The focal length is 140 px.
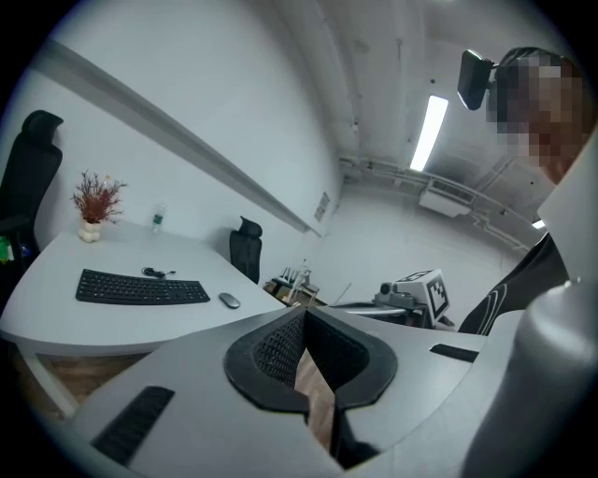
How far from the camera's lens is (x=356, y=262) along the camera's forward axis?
2921 millimetres

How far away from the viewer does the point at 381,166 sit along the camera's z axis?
2.447m

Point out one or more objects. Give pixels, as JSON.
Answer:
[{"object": "small potted plant", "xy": [92, 202]}, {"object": "keyboard", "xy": [142, 288]}]

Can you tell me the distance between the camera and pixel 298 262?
292.0 centimetres

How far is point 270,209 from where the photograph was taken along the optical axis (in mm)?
1813

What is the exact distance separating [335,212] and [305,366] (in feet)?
10.017

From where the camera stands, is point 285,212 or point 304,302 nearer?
point 285,212

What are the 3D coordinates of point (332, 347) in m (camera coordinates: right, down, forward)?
(0.018, 0.069, 0.075)

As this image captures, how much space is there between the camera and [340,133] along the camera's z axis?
2.069 meters

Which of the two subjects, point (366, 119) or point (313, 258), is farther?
point (313, 258)

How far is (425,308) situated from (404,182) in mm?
3592

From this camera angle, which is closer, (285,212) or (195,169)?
(195,169)

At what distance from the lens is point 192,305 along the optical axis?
1.270 ft

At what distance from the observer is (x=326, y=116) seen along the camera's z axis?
1.800 metres

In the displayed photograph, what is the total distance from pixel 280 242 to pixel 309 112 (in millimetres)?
1943

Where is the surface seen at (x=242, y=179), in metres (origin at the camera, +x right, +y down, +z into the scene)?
(-0.615, -0.602, 1.307)

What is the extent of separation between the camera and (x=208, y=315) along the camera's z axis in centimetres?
39.2

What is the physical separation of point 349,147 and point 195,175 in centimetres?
254.2
